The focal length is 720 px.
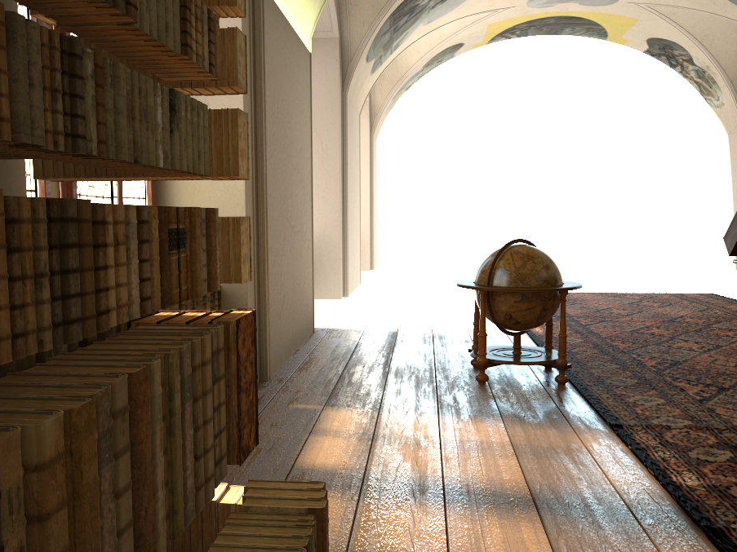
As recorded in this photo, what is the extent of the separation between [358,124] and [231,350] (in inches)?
612

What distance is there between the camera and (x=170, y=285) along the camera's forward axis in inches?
84.1

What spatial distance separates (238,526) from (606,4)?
20.6 metres

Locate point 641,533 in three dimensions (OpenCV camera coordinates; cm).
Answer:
(144, 136, 384)

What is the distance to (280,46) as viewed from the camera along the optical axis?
318 inches

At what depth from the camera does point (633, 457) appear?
5.06 m

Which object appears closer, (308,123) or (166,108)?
(166,108)

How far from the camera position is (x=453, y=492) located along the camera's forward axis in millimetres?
4414

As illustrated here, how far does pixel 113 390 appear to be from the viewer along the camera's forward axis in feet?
5.75

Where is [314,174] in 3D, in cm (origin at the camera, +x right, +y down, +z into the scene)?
(-109, -207, 1467)

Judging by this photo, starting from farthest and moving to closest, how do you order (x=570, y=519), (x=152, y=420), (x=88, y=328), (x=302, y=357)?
(x=302, y=357), (x=570, y=519), (x=152, y=420), (x=88, y=328)

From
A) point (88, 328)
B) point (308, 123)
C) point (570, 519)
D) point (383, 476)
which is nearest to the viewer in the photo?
point (88, 328)

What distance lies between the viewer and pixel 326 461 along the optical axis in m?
4.96

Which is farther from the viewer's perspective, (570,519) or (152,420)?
(570,519)

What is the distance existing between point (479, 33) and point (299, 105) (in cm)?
1418

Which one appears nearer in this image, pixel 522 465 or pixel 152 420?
pixel 152 420

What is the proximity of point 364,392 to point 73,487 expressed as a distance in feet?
18.0

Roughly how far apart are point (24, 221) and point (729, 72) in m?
23.5

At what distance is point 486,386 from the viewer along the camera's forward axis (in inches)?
283

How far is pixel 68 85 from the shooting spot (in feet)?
5.43

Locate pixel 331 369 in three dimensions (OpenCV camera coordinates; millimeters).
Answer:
(-406, 1036, 7962)

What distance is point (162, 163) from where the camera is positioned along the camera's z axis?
2.21 meters

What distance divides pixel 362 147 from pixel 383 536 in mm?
19333
